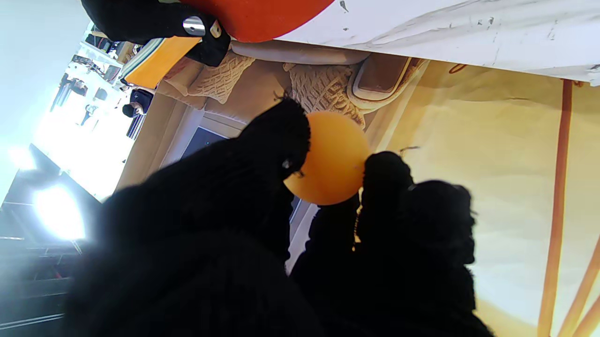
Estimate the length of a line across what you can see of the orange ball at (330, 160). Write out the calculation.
Actual span ≈ 4.2 cm
Opposite edges: (316, 203), (346, 116)
Span in the image = √((346 - 316)² + (203 - 116)²) = 92 px
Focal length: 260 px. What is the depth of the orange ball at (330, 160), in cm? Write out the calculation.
Depth = focal length × actual span / span in the image = 260 × 4.2 / 92 = 11.9 cm
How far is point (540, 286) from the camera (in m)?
0.355
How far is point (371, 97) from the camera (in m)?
0.560
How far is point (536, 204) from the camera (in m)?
0.381
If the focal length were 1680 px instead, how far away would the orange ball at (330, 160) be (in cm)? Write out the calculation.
Depth = focal length × actual span / span in the image = 1680 × 4.2 / 92 = 76.7 cm
